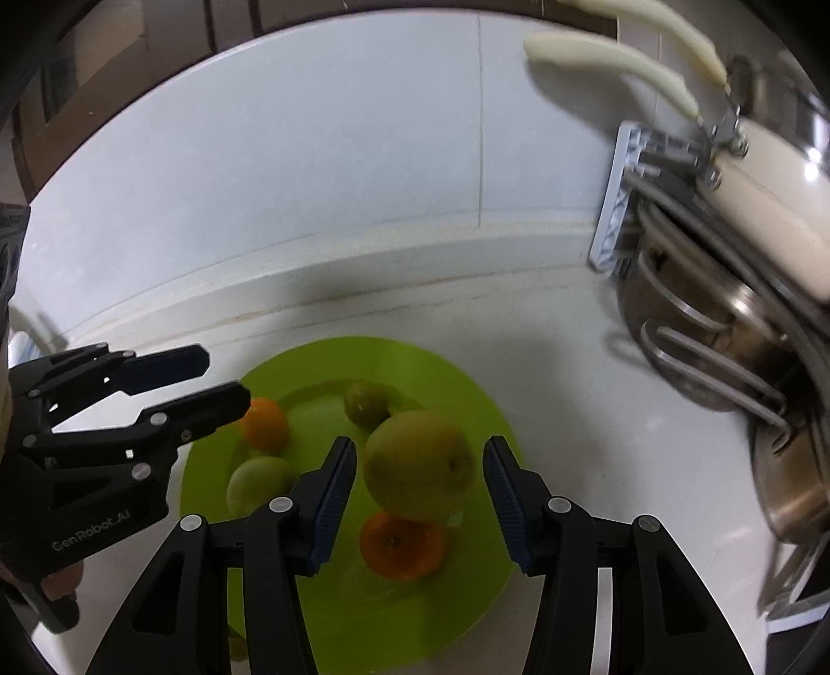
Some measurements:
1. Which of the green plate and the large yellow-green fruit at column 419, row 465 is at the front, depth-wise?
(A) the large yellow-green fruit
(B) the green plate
A
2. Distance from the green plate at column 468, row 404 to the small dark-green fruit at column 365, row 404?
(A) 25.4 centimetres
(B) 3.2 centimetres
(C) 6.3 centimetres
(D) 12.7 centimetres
C
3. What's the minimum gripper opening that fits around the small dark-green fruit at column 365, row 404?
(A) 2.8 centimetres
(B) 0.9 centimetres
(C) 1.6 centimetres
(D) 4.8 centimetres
A
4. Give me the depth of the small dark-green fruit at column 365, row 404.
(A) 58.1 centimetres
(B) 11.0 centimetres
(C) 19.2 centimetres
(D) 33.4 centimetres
C
